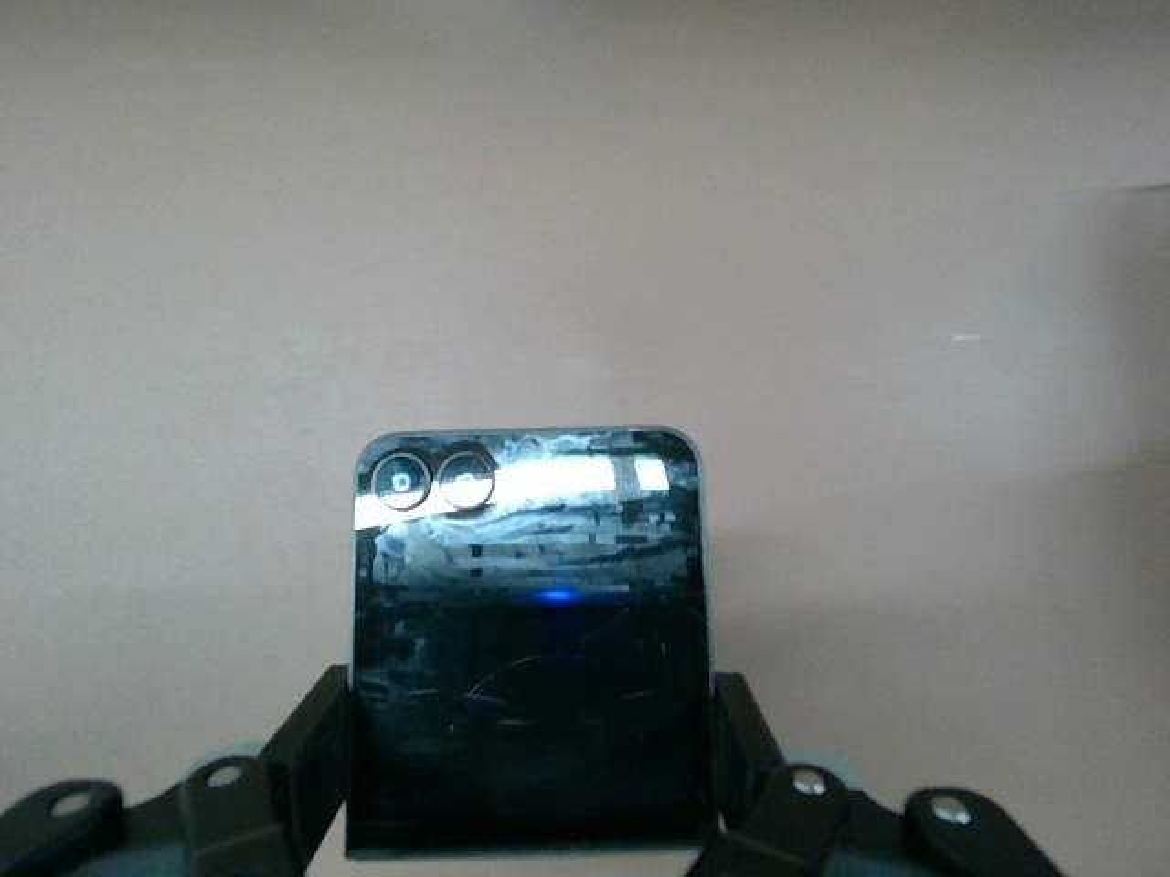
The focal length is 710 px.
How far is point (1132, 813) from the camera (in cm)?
34.9
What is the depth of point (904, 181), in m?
0.378
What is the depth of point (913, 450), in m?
0.361
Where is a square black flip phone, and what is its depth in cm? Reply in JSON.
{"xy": [531, 667], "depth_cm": 14.9}
